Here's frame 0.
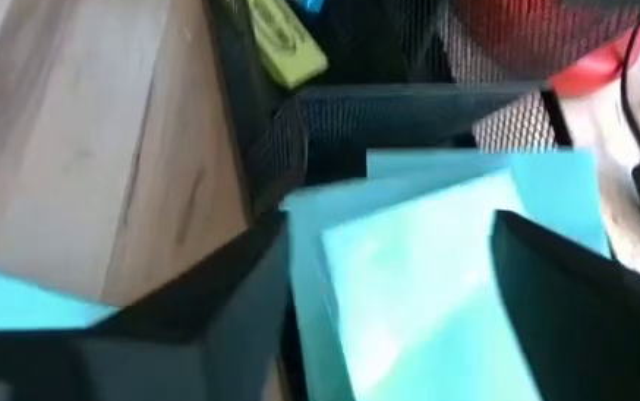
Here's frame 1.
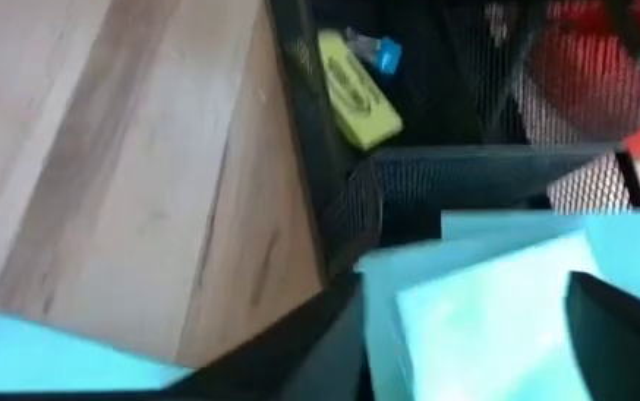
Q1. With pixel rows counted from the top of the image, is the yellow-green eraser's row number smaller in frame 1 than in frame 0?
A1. no

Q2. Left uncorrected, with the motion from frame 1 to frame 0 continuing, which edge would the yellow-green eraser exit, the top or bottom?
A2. top

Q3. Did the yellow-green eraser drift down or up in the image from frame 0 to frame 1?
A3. down

